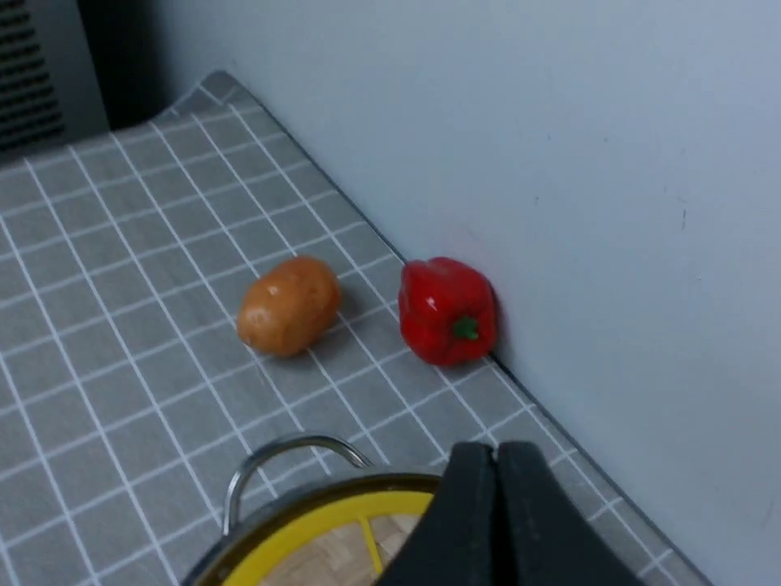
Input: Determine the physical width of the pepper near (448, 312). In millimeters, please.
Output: That'd be about 74 mm.
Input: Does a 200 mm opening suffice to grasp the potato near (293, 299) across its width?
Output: Yes
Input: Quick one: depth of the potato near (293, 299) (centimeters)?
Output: Maybe 54 cm.
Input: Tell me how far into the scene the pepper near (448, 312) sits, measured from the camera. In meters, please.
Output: Depth: 0.55 m.
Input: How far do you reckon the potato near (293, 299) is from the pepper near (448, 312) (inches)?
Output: Around 4 in, point to point.
